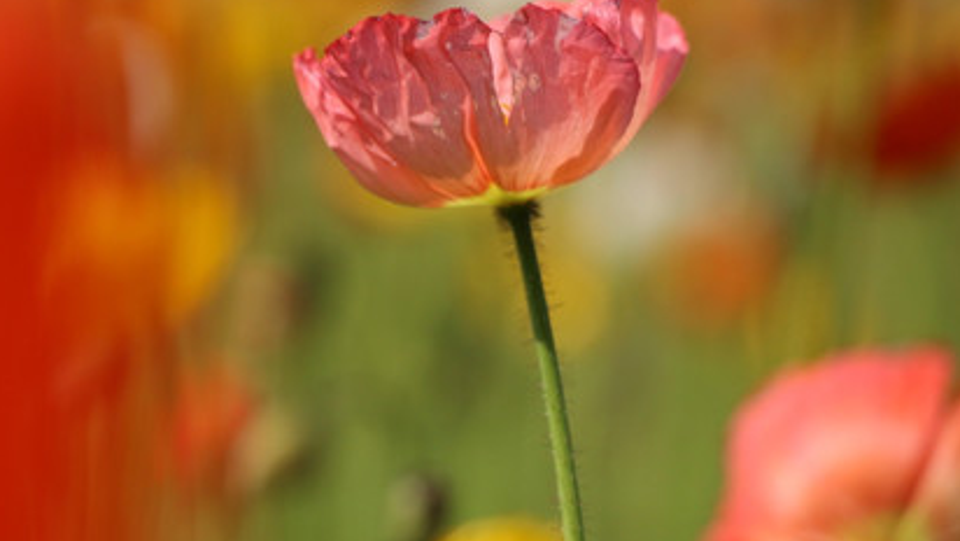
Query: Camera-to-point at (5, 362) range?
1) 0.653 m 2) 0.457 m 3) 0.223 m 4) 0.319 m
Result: 4
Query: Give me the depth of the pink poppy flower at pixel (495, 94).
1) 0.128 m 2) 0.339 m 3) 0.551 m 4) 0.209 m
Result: 3
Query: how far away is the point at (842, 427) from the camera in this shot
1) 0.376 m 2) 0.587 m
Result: 2
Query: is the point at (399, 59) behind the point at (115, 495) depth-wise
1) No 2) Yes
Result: 2
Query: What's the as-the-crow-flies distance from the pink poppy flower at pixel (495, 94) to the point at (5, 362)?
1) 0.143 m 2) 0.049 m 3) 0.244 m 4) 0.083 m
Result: 3
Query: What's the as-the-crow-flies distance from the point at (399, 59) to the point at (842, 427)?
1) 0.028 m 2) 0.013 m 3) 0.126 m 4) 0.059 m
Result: 3
